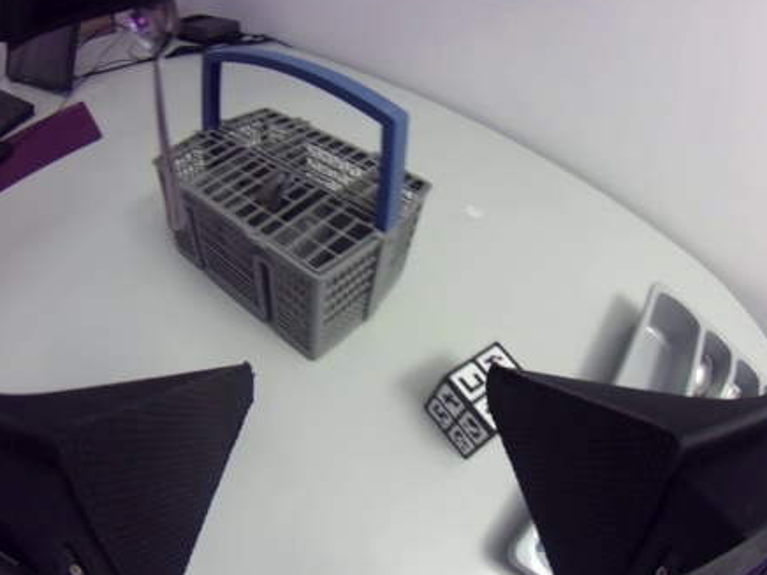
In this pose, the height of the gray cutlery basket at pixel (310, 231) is 6.3 inches.
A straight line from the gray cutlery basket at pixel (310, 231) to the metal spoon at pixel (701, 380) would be 18.4 inches long.
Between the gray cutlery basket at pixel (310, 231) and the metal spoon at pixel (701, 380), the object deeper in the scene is the metal spoon.
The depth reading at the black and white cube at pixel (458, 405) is 10.9 inches.
